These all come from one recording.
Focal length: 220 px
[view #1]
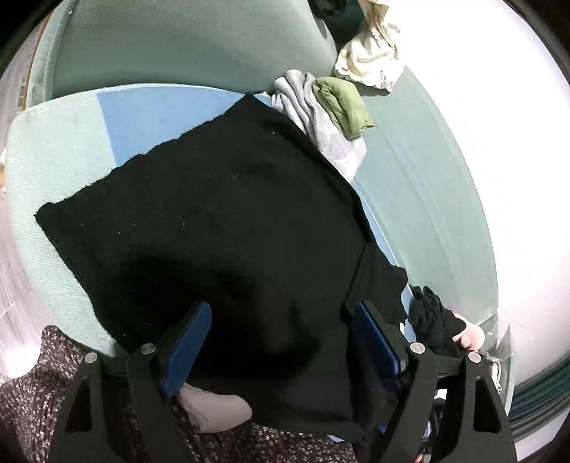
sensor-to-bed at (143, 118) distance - 0.138 metres
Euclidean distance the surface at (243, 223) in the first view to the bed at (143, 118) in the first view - 0.135 metres
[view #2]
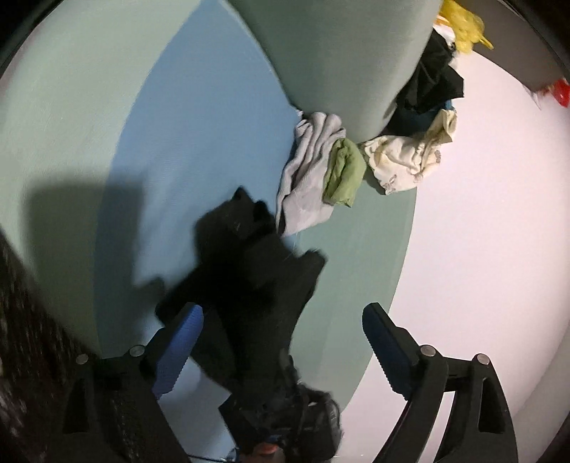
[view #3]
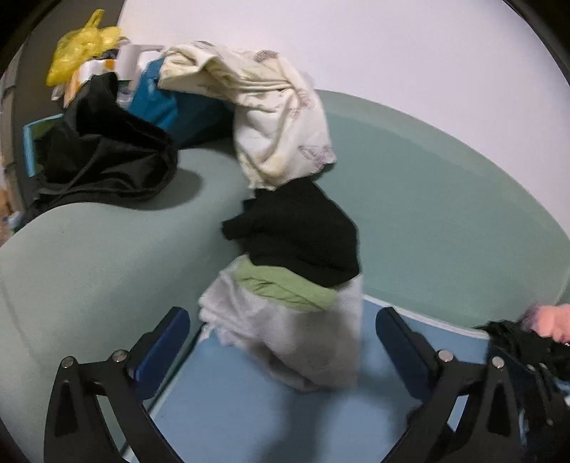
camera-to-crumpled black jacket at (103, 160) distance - 0.196 metres
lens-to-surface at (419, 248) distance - 0.395 metres
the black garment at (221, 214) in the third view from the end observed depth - 0.166 metres
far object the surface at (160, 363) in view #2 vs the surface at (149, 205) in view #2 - the surface at (149, 205) in view #2
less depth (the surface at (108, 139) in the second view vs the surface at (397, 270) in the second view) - the surface at (108, 139) in the second view
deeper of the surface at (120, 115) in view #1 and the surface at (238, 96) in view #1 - the surface at (238, 96) in view #1
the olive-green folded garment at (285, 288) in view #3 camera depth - 0.303 metres
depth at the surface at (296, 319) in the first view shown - 0.183 metres
